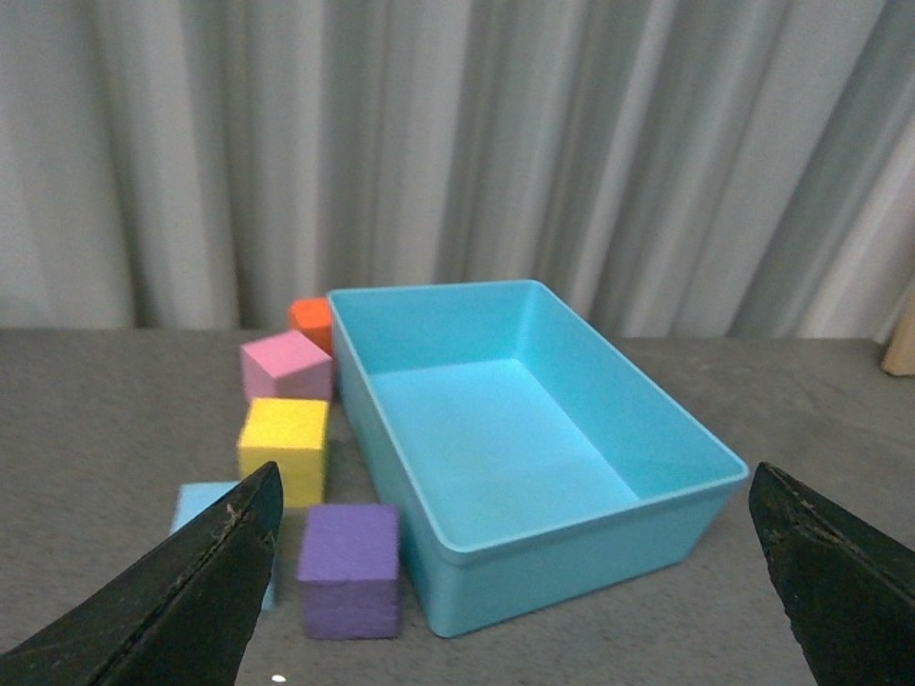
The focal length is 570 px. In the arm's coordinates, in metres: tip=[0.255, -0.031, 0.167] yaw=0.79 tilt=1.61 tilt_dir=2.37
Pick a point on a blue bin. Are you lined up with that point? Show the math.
Blue bin: at (572, 549)
Going straight down, the gripper lands: below the image
Error right in the image: about 0.082 m
Error up in the image: about 0.169 m
Image right, in the arm's axes = (cos(yaw), sin(yaw)) = (cos(0.79), sin(0.79)) = (0.704, 0.710)
Image up, in the arm's axes = (-sin(yaw), cos(yaw)) = (-0.710, 0.704)
Move = error right * image right + error up * image up = 0.082 * (0.704, 0.710) + 0.169 * (-0.710, 0.704) = (-0.062, 0.177) m
Goal = tip + move = (0.255, -0.031) + (-0.062, 0.177) = (0.193, 0.146) m
Distance to move = sqrt((-0.062)^2 + 0.177^2) = 0.188 m
Lined up (within 0.02 m)? 0.188 >= 0.02, so no
